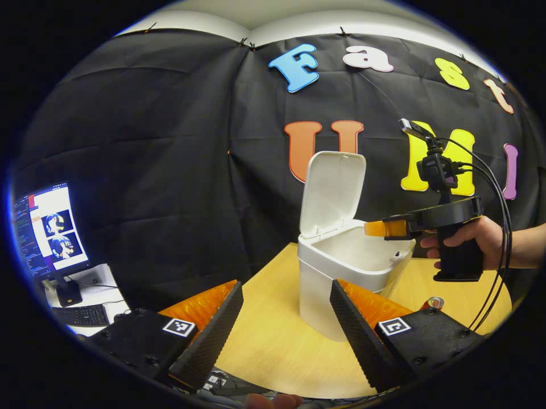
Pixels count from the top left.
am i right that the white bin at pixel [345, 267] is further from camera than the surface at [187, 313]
yes

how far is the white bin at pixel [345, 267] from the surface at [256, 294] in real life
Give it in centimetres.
40.8 cm

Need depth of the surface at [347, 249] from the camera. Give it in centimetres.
43.5 cm

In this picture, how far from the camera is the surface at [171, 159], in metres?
0.635 m

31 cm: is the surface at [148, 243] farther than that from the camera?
yes

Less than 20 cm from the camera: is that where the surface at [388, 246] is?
no

